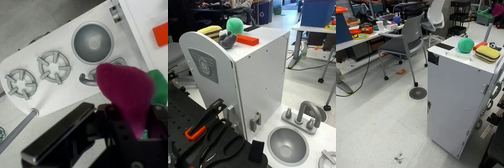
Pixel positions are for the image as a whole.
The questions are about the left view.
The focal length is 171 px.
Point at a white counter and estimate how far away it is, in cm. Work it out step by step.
Location: (66, 94)
Opposite edges: (7, 96), (124, 35)
Span in the image = √((124 - 7)² + (96 - 35)²) = 132 px
True span ≈ 56.5 cm
Distance from the camera = focal length × true span / span in the image = 171 × 56.5 / 132 = 73.2 cm
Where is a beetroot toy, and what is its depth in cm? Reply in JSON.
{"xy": [126, 86], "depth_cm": 14.8}
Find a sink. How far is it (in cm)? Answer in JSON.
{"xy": [93, 43], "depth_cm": 68.4}
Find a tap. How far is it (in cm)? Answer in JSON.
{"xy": [88, 82], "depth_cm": 53.8}
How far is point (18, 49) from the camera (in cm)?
104.5
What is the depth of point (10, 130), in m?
1.400
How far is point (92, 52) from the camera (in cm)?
68.3
